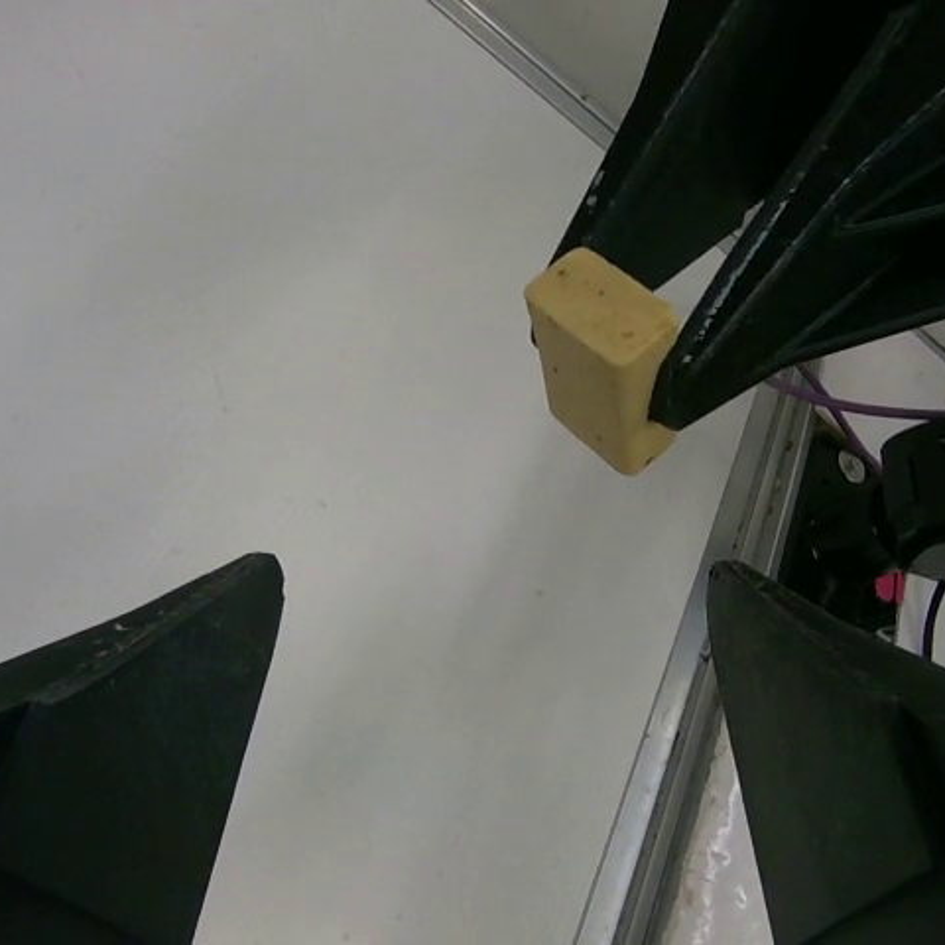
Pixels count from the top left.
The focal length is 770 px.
The estimate for the length of the tan eraser seen at [607, 333] is 4 cm.
